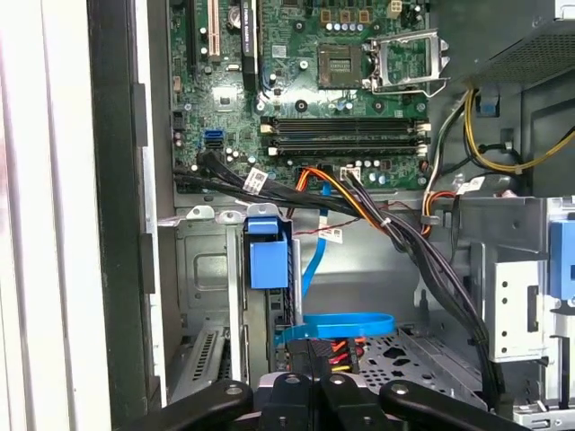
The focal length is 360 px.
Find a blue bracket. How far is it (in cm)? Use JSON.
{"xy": [561, 231], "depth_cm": 20.4}
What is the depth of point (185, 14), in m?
0.322
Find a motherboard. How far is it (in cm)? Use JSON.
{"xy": [286, 85], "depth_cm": 33.6}
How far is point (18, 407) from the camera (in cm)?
34.7
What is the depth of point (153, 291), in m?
0.186
